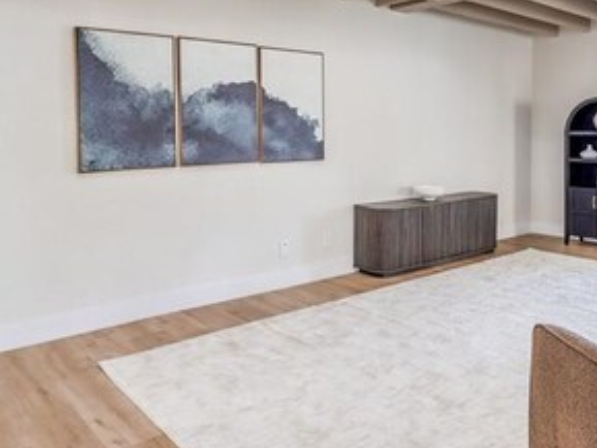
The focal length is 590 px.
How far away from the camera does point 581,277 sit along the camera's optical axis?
15.2 ft

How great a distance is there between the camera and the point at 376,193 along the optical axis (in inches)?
218

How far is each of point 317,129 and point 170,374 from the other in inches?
97.3

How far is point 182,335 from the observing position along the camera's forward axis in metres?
3.97

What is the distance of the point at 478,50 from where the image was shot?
20.3 ft

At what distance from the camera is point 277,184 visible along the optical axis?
494 centimetres

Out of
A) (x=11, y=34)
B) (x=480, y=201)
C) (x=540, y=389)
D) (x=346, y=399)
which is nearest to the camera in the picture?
(x=540, y=389)

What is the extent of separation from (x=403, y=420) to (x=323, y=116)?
3080 mm

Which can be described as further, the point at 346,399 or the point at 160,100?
the point at 160,100

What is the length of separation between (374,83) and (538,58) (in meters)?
2.60

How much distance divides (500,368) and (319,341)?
1.12 m

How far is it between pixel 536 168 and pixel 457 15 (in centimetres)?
220

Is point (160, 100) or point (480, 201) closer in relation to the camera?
point (160, 100)

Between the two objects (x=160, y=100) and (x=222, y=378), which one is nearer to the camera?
(x=222, y=378)

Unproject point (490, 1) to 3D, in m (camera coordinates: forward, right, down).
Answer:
(5.03, 1.76, -2.07)

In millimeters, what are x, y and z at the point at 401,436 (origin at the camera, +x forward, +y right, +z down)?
(2451, 440, 865)

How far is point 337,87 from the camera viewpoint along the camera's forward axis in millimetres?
5163

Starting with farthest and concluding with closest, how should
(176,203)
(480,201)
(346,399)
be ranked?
(480,201), (176,203), (346,399)

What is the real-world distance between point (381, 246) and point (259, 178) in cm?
117

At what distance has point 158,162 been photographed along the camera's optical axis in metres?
4.36

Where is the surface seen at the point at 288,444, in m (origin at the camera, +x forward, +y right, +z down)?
(2.50, -0.01, 0.87)

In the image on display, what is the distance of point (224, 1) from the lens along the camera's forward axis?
452 cm

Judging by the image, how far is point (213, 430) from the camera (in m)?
2.68
